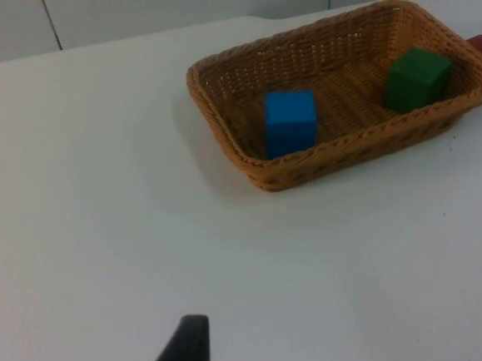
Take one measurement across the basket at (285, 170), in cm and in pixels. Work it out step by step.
True size ≈ 29.3 cm
Edge pixels: (214, 134), (469, 45)
Size in pixels = √((469 − 214)² + (134 − 45)²) = 270 px
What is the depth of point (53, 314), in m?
0.452
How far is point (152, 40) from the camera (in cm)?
72.4
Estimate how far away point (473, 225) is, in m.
0.479
